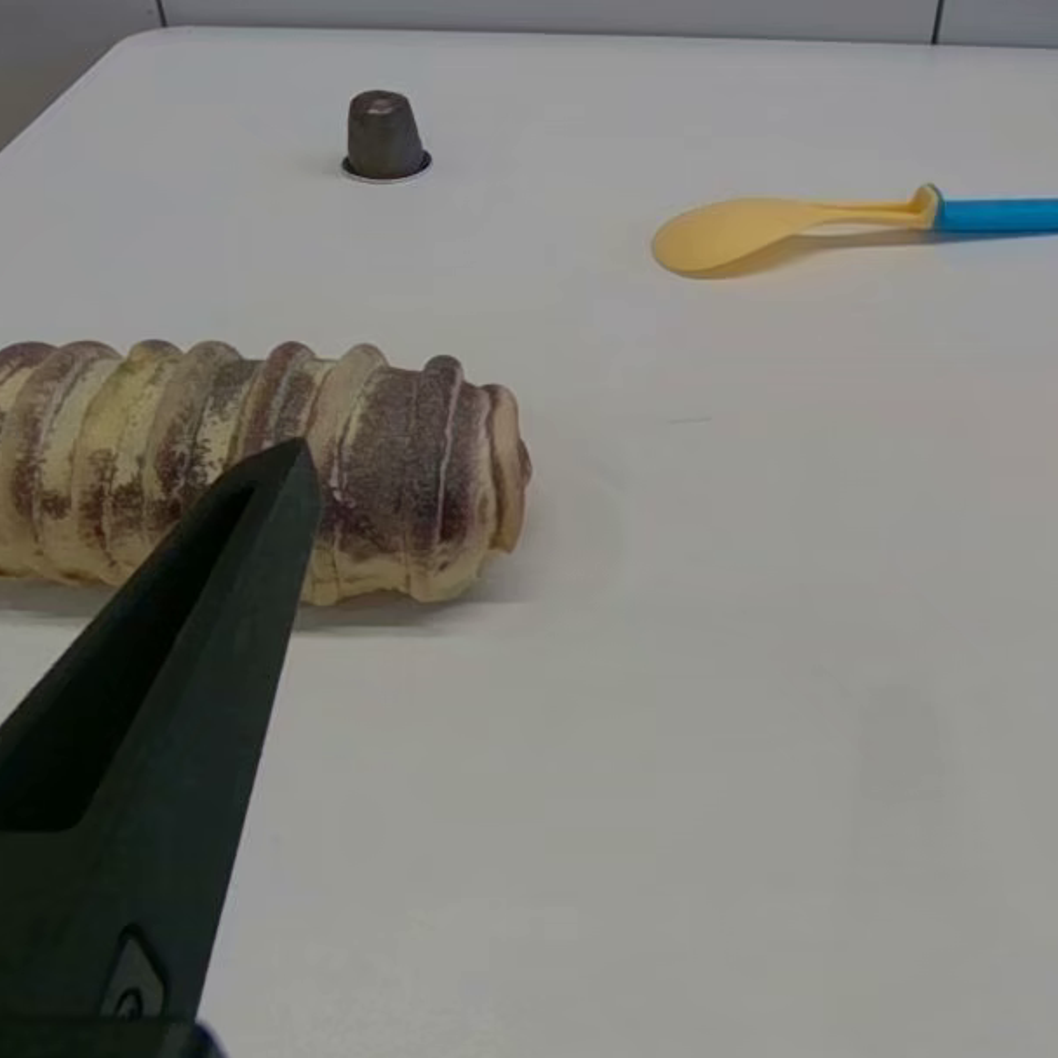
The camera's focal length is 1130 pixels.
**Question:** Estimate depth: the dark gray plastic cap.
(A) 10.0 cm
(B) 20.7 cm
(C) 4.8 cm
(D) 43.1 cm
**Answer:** D

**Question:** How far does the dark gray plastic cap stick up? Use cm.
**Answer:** 2.6 cm

